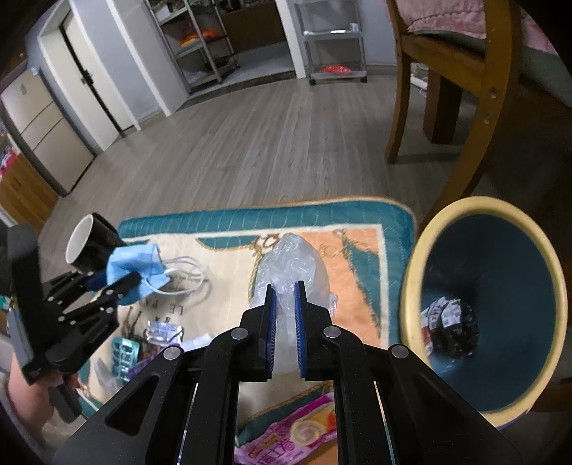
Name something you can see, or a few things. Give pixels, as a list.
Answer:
- clear plastic bag [291, 265]

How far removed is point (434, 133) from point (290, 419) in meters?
0.847

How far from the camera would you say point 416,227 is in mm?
249

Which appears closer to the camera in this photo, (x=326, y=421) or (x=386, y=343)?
(x=326, y=421)

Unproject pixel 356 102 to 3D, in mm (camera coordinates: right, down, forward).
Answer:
(327, -632, 858)

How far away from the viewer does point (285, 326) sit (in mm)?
116

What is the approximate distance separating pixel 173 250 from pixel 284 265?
226mm

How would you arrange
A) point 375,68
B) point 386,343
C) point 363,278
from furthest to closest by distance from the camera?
point 375,68 > point 363,278 > point 386,343

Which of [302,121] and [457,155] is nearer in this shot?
[457,155]

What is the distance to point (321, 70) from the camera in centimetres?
102.8

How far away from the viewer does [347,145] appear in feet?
2.261

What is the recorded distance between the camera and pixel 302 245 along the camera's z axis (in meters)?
0.149

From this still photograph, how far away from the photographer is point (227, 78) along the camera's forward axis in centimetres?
165.0

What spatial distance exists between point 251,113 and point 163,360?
3.843ft

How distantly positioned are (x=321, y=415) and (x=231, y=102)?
59.06 inches

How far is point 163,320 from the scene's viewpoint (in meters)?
0.242

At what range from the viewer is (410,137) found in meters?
0.652

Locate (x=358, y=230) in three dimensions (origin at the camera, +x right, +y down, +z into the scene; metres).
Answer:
(0.079, -0.006, 0.236)
